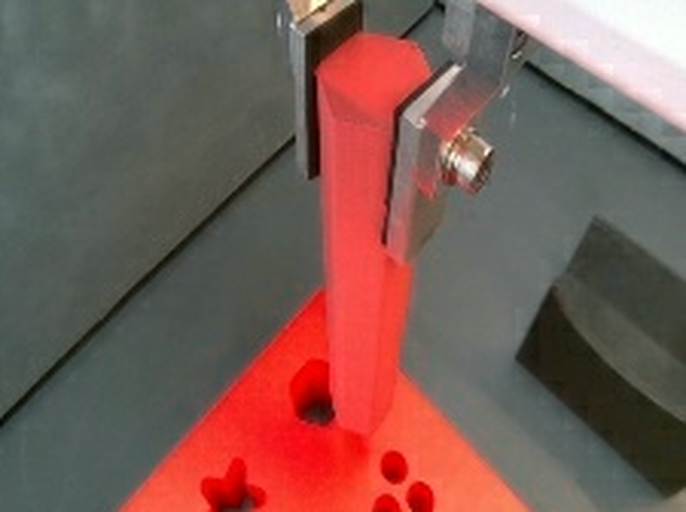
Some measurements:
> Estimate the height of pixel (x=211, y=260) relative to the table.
0.0 cm.
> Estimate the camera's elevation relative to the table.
32.1 cm.
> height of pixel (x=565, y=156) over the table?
0.0 cm.
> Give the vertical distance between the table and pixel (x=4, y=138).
9.6 cm.
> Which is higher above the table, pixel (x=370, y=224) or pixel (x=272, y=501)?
Pixel (x=370, y=224).
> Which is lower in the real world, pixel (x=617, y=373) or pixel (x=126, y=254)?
Pixel (x=126, y=254).
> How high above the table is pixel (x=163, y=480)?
4.8 cm.
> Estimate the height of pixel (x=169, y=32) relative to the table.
9.3 cm.
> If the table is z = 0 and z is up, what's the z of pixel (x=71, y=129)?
8.4 cm.
